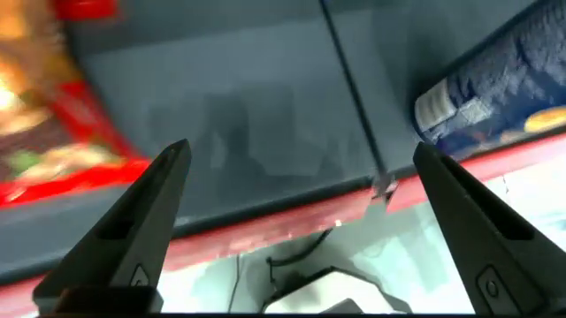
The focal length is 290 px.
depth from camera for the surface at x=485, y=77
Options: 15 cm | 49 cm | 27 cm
15 cm
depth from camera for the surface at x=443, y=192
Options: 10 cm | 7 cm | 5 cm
10 cm
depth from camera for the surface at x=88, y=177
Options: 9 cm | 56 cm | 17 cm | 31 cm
17 cm
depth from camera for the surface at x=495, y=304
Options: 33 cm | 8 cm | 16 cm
8 cm
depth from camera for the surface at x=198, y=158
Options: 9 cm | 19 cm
19 cm
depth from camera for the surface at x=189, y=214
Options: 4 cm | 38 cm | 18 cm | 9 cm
18 cm
